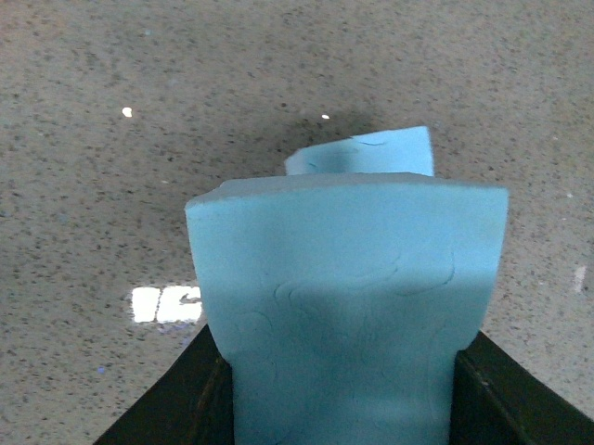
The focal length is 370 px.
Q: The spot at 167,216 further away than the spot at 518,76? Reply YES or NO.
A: NO
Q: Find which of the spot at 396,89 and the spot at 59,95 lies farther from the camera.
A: The spot at 396,89
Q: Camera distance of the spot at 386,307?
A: 7.0 centimeters
